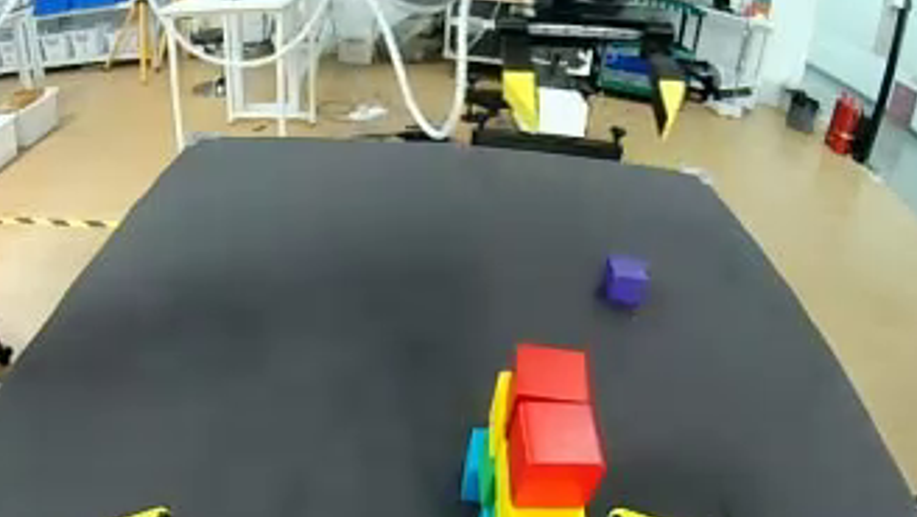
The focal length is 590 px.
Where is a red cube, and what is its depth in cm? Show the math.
Pixel: (552, 442)
Opposite edges: (556, 403), (556, 507)
Apparent size = 507 - 403 = 104 px
Real size ≈ 3.9 cm
Distance = focal length × real size / apparent size = 590 × 3.9 / 104 = 22.1 cm
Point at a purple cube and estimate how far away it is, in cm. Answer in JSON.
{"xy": [627, 275], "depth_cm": 46.7}
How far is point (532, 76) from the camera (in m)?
0.37
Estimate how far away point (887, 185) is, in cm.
312.5
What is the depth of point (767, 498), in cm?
32.1
